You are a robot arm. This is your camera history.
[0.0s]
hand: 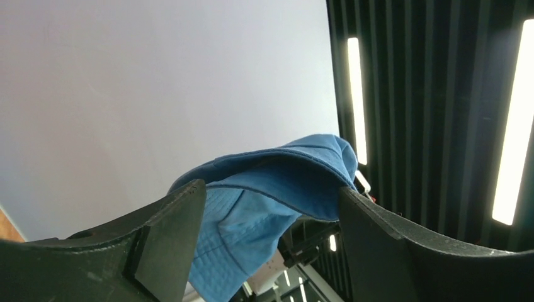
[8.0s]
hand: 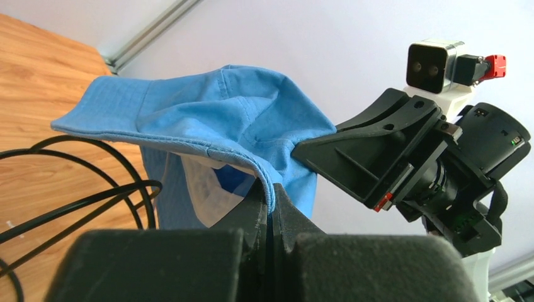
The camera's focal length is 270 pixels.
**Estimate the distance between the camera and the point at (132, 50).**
0.771 meters.

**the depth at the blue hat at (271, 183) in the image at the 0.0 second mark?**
0.148 meters.

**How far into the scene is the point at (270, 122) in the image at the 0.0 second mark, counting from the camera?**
0.875 meters.

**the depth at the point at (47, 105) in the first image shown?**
0.600 meters.

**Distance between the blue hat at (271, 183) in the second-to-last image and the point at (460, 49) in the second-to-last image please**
2.097 meters.

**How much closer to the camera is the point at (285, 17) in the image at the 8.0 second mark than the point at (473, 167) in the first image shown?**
1.172 meters.

